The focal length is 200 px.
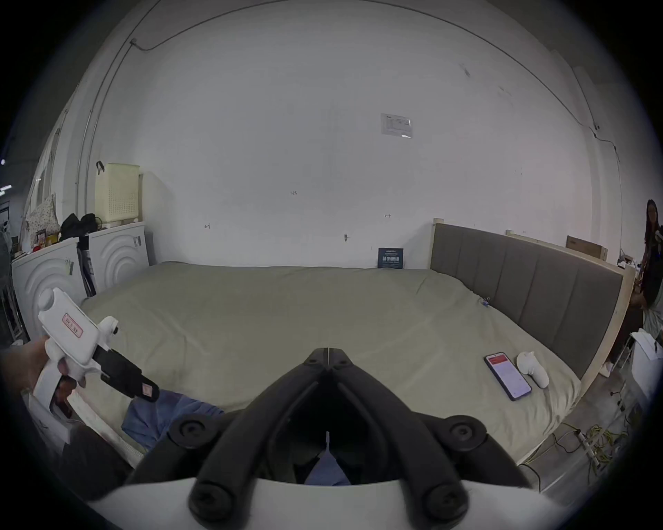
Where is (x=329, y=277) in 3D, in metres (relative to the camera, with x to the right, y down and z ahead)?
(-0.012, 0.061, 1.026)

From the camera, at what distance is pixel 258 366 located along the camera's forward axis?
1.293ft

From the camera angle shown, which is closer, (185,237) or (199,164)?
(199,164)

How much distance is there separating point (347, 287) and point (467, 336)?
1.791 ft

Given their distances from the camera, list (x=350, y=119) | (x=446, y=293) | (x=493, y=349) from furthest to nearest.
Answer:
(x=350, y=119)
(x=446, y=293)
(x=493, y=349)

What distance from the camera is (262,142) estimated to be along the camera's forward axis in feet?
3.51

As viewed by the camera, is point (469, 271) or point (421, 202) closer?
point (469, 271)

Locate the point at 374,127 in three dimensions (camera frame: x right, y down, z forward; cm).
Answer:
(28.1, -89.7, 105.7)

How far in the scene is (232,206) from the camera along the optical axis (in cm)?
117.2

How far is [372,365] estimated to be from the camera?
1.373 ft

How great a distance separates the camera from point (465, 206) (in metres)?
1.19

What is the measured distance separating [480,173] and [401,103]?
789 mm

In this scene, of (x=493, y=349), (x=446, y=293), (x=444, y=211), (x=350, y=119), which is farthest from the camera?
(x=444, y=211)

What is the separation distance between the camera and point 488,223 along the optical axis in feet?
4.00

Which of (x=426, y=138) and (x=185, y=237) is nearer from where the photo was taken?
(x=426, y=138)

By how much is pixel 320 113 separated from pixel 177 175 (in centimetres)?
114.7

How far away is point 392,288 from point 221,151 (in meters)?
1.38

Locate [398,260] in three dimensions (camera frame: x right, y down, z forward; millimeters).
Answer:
(454, -33, 1287)

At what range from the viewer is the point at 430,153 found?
1095 mm

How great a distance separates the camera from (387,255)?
4.196 feet

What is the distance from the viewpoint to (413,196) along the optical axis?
1.18m

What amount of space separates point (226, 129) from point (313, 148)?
2.139 ft

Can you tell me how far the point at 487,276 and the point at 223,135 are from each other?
173.6cm
